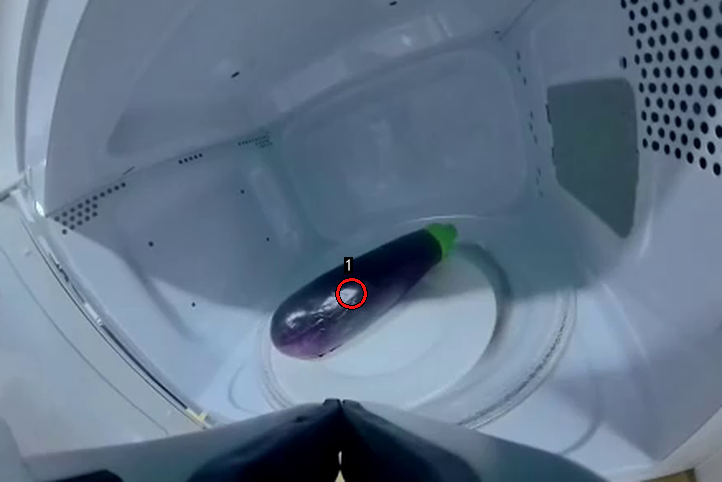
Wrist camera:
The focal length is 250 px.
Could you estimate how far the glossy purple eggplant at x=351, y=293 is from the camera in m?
~0.160 m

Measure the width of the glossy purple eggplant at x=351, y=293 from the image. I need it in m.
~0.044 m

